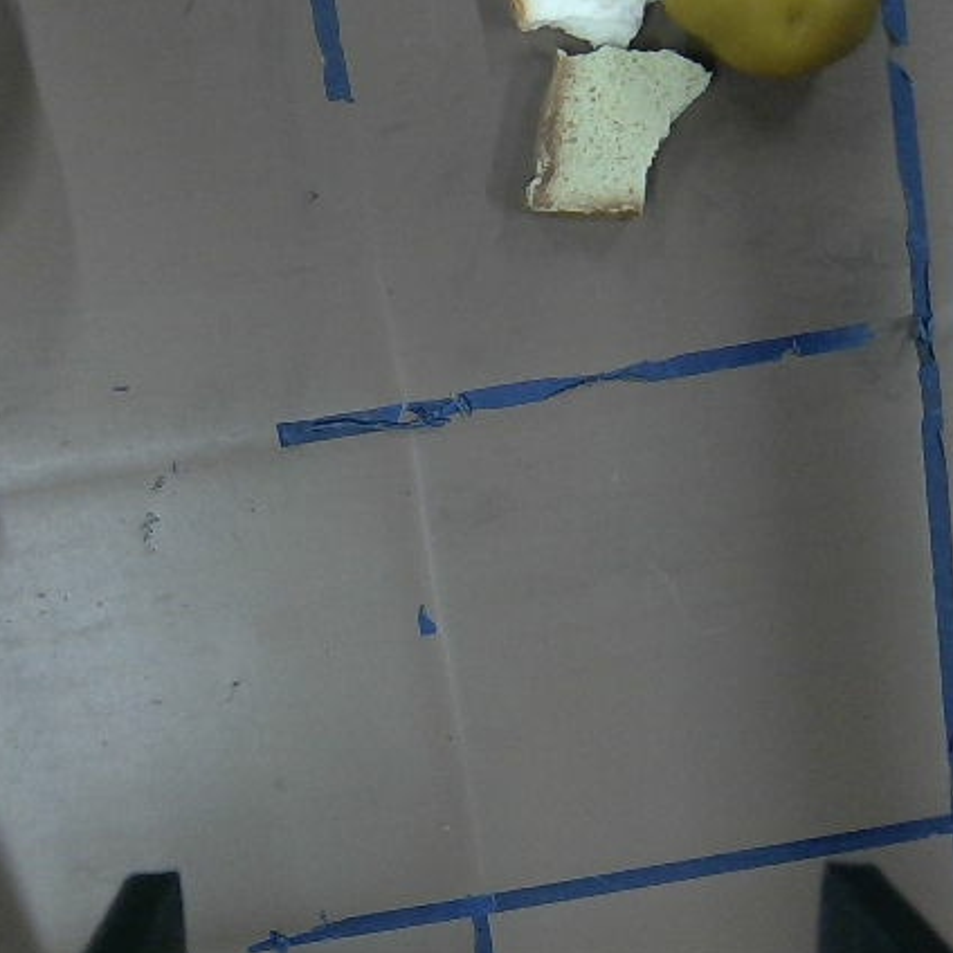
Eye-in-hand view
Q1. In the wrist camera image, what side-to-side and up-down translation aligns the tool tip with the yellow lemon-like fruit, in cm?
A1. Needs 12.1cm right and 21.6cm up to point at the yellow lemon-like fruit.

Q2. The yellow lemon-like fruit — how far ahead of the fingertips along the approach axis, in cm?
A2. I'd say 26.2cm.

